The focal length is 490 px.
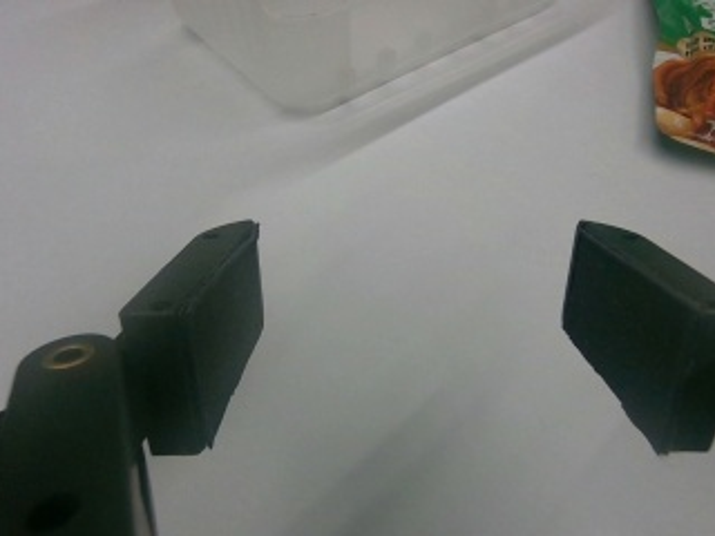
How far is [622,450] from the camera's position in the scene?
0.140 m

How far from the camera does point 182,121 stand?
0.239m

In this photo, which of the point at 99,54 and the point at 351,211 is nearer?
the point at 351,211

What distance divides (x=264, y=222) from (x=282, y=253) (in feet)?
0.062

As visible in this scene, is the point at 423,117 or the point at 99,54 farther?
the point at 99,54

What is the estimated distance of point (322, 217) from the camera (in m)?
0.199

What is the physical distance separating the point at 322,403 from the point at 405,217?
84 mm

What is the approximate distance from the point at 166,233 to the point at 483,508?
0.492 feet

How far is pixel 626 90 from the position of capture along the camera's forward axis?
9.99 inches

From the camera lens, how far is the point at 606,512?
12.9 centimetres

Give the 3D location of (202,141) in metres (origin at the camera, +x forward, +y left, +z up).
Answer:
(0.230, 0.072, 0.059)

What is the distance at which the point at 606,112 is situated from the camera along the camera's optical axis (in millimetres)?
241

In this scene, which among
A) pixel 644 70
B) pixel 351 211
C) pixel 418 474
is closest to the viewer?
pixel 418 474

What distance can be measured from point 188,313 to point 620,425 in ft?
0.439

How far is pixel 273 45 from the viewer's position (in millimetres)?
208

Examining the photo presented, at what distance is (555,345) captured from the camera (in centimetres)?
16.2

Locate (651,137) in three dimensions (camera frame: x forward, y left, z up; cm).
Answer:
(23.0, -14.5, 6.4)

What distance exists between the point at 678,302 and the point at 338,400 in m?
0.104

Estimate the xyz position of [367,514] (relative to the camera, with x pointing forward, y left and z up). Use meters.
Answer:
(0.131, -0.003, -0.067)

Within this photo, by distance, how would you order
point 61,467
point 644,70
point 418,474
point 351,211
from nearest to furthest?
point 61,467 < point 418,474 < point 351,211 < point 644,70

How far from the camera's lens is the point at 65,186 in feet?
0.695

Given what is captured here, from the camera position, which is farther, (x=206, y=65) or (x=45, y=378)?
(x=206, y=65)

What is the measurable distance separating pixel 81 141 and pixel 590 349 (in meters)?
0.235
